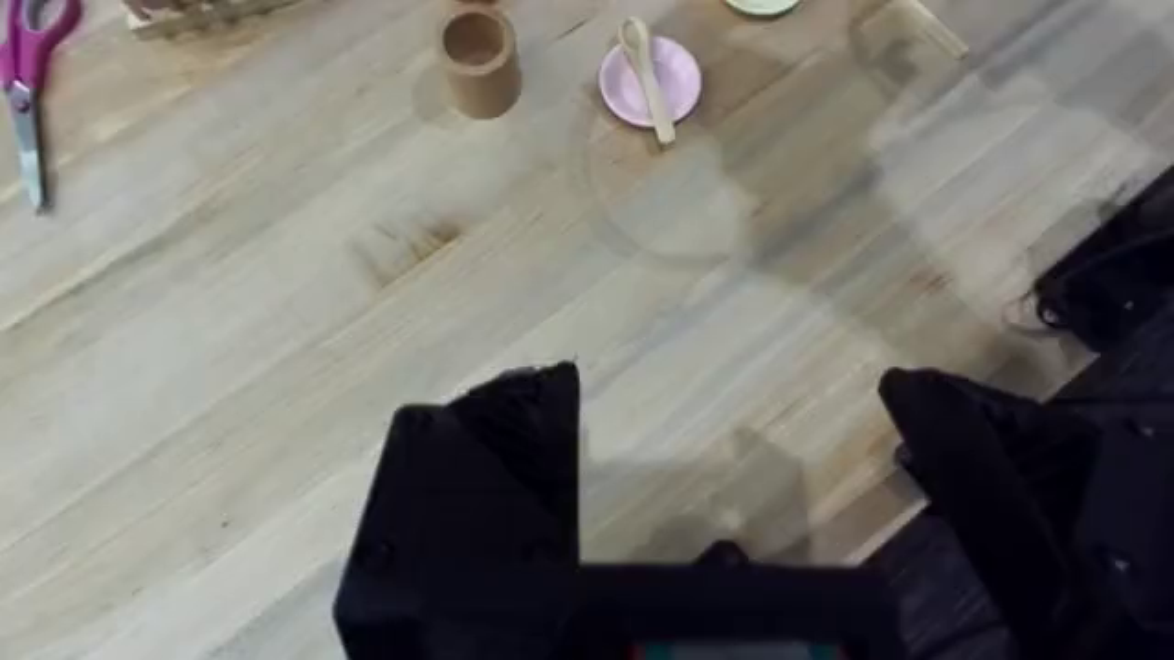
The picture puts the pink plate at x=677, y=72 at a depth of 0.528 metres.
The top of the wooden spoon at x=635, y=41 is 0.016 metres above the tabletop.
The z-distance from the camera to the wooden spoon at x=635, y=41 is 0.526 metres.
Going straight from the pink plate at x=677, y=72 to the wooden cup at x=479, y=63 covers 0.155 metres.
